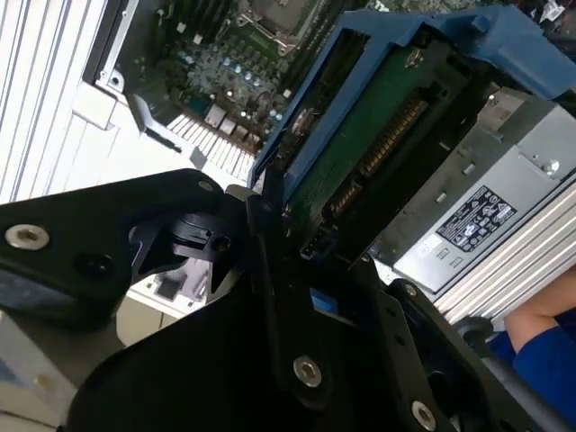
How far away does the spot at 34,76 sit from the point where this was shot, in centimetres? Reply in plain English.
From the lens, the spot at 34,76 is about 45.5 cm away.
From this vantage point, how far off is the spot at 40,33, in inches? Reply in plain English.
Measured from the camera, the spot at 40,33 is 17.0 in away.
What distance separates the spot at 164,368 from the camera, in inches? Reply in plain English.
The spot at 164,368 is at a depth of 2.5 in.
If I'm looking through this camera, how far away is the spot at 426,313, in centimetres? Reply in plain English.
The spot at 426,313 has a depth from the camera of 11.1 cm.
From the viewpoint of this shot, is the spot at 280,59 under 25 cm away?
No
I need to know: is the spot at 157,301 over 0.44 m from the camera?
Yes
